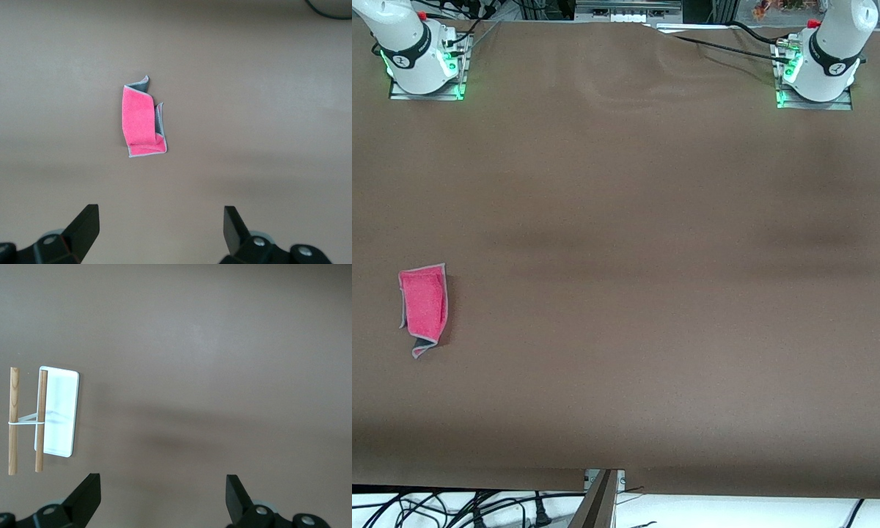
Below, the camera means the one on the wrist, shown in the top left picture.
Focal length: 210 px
How far should I advance the hand so its fingertips are level with the towel @ (143, 125), in mm? No need to be exact.
381
Shift needed to aim at the towel @ (143, 125), excluding any forward motion, in mm? No need to be exact. Count right and down as positive.
-72, -34
